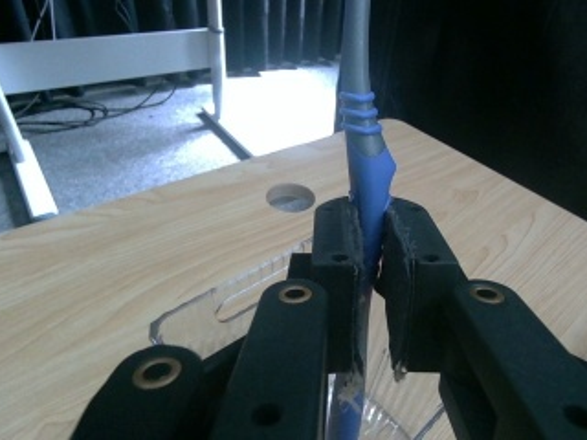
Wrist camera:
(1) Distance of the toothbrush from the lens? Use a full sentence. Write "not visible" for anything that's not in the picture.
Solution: Along the camera's viewing axis, the toothbrush is 0.094 m out.
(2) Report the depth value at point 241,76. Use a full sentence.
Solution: The depth at point 241,76 is 2.281 m.
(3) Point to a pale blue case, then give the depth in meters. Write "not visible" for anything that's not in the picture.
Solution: not visible
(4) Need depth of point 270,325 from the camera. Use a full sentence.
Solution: Along the camera's viewing axis, point 270,325 is 0.064 m out.
